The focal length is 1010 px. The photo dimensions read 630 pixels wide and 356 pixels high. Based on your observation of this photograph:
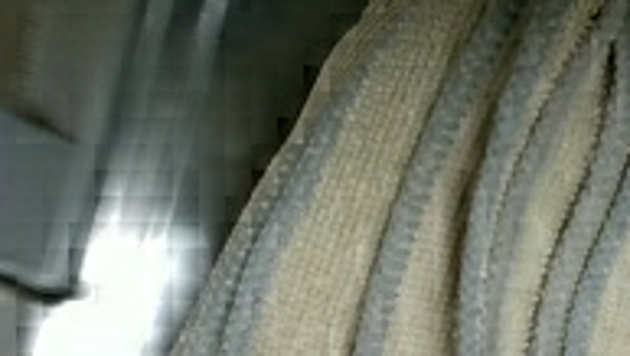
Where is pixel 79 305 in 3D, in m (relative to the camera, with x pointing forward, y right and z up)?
(0.203, -0.047, -0.025)

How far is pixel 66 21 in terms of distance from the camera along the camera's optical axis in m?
0.21

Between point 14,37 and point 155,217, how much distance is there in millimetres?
54

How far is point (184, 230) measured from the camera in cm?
20.7

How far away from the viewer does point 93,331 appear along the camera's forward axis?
0.669ft

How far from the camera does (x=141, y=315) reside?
0.21 meters

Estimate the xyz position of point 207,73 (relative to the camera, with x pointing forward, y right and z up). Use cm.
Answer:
(20.6, -2.2, 2.1)

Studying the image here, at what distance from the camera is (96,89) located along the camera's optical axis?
203 millimetres

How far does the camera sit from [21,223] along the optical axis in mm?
194

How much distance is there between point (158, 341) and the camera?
207mm

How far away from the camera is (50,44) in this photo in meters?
0.21

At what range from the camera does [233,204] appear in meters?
0.21

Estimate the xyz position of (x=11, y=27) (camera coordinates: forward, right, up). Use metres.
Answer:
(0.226, -0.067, 0.033)
